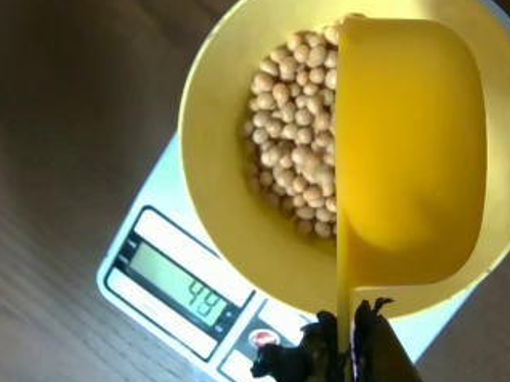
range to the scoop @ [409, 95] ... 10.2 cm
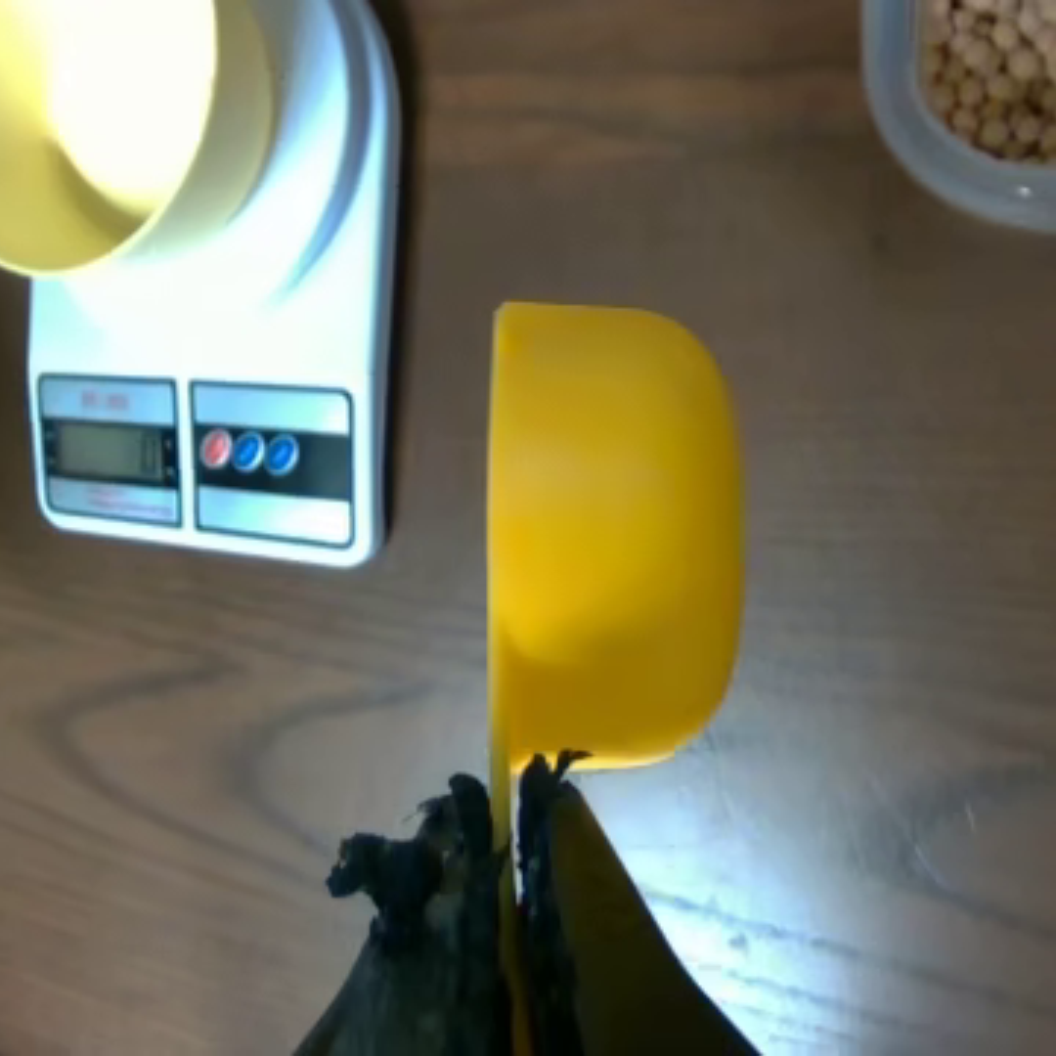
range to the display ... 36.2 cm
